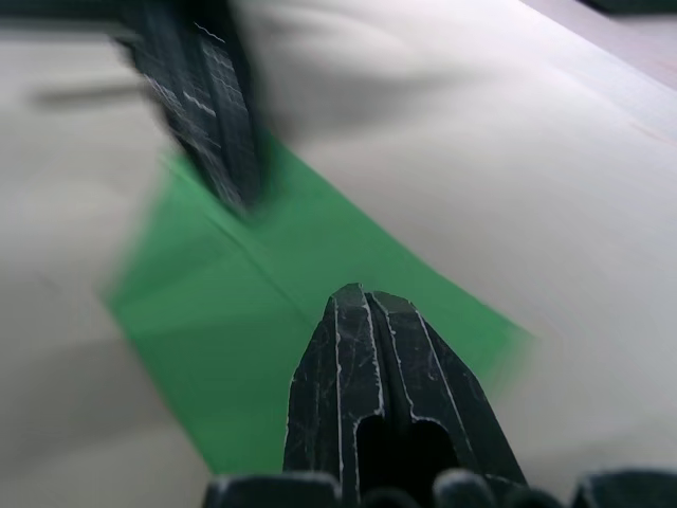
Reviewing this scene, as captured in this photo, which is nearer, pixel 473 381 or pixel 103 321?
pixel 473 381

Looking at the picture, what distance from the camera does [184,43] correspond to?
119 mm

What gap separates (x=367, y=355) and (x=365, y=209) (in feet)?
0.239

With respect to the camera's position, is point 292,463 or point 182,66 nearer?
point 292,463

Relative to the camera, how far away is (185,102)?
0.380 feet

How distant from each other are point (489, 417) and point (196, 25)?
12.9 cm

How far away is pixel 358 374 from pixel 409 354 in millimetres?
10

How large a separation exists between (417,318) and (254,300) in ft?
0.176

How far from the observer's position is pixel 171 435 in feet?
0.295

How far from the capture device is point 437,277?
0.394ft

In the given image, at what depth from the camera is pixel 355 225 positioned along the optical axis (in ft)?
0.421

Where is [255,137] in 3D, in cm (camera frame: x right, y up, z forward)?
(-2.4, 3.3, 12.0)

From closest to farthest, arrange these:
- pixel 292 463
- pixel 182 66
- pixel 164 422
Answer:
pixel 292 463 → pixel 164 422 → pixel 182 66

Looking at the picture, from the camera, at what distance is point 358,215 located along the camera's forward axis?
131 millimetres

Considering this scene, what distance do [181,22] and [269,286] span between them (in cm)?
8.3

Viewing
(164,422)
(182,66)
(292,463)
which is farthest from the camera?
(182,66)

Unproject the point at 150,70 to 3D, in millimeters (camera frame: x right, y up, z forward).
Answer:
(-55, 53, 119)

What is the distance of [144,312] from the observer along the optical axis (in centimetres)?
10.2

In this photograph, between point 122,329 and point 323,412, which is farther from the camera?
point 122,329

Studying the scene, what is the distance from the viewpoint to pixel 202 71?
4.62 inches

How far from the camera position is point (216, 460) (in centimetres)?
8.3

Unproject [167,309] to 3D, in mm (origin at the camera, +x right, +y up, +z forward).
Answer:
(-43, -15, 104)
